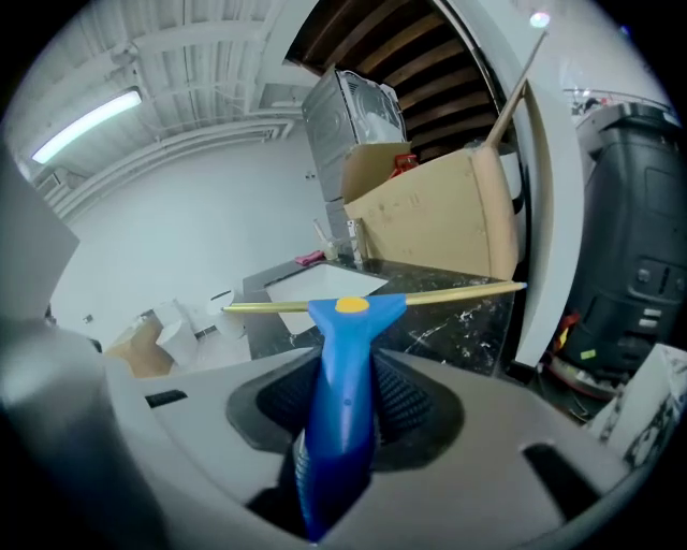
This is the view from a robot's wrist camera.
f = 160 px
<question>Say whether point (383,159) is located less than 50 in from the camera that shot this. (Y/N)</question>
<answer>Y</answer>
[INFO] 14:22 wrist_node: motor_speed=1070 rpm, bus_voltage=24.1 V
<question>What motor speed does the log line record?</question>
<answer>The log line records a motor speed of 1070 rpm.</answer>
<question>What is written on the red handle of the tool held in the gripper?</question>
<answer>The handle of the tool held in the gripper is blue, not red, and no writing can be made out on it.</answer>
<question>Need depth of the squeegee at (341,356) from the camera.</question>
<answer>approx. 3.7 in</answer>
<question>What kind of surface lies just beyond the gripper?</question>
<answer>Just beyond the gripper is a dark, glossy countertop with white, marble-like veining.</answer>
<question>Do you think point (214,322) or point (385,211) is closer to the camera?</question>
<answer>point (385,211)</answer>
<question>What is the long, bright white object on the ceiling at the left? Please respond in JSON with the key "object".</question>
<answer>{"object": "ceiling light"}</answer>
